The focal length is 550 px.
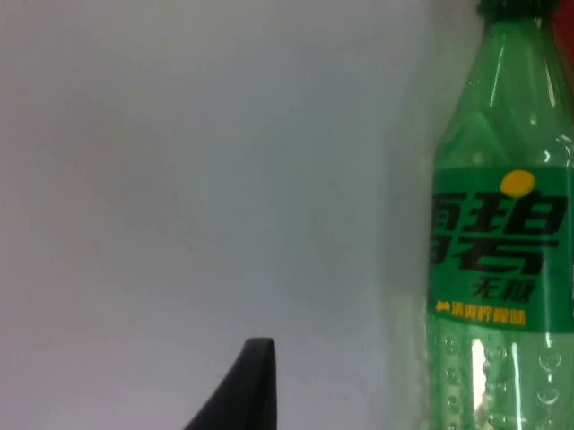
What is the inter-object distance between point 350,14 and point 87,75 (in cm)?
12.0

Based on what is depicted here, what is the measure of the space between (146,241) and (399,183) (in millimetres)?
116

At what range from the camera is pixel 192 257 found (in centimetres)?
24.6

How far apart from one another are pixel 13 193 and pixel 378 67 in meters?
0.17

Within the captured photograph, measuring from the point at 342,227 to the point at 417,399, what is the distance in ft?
0.28

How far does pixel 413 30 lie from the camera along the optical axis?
0.25m

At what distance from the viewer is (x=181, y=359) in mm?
246

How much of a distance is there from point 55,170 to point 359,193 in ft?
0.44

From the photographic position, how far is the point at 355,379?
249 millimetres

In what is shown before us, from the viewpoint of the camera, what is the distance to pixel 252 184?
0.809 feet

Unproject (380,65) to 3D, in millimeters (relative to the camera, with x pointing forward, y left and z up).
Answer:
(249, -41, 72)

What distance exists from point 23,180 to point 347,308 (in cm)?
15.4

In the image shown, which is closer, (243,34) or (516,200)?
(516,200)

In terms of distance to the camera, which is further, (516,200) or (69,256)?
(69,256)

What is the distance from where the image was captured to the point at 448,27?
25.0 centimetres

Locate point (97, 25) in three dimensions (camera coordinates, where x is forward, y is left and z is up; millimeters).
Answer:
(244, 85, 88)

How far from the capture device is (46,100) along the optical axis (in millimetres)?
243

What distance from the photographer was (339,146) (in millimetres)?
248

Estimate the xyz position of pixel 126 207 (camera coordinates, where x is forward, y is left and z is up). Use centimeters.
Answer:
(24.4, 7.3, 0.8)

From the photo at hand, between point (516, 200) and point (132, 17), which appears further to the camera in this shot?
point (132, 17)

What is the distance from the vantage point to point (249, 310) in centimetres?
24.7
